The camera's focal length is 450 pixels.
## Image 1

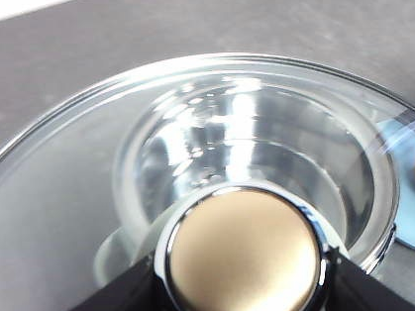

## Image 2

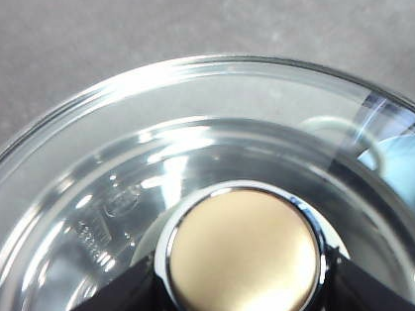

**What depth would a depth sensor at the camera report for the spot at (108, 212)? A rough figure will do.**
18 centimeters.

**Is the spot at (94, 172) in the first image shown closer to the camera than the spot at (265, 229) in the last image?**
No.

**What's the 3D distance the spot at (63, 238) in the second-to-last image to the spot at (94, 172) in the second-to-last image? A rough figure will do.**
9 centimeters.

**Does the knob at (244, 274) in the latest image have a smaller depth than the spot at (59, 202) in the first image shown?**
Yes.

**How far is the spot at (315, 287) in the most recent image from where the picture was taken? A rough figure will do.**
10 centimeters.

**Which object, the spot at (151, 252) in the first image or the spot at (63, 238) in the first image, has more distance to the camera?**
The spot at (63, 238) in the first image.

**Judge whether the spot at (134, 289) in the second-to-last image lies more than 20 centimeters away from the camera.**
No.

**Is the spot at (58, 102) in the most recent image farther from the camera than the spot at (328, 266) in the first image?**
Yes.

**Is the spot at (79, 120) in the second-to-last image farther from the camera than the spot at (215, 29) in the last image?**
No.

